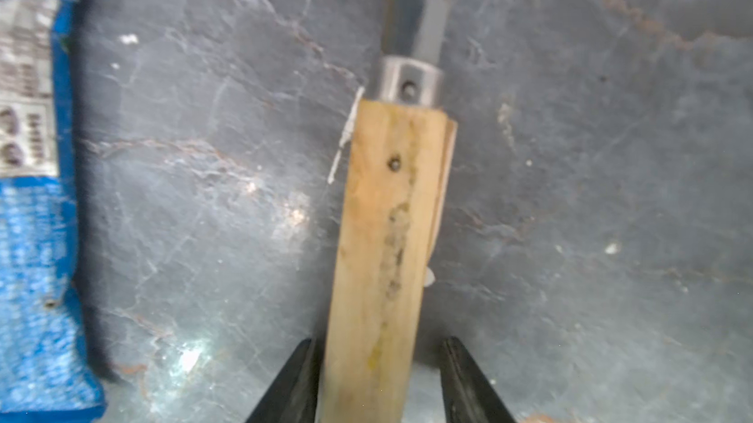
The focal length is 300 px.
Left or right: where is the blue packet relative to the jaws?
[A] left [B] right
[A] left
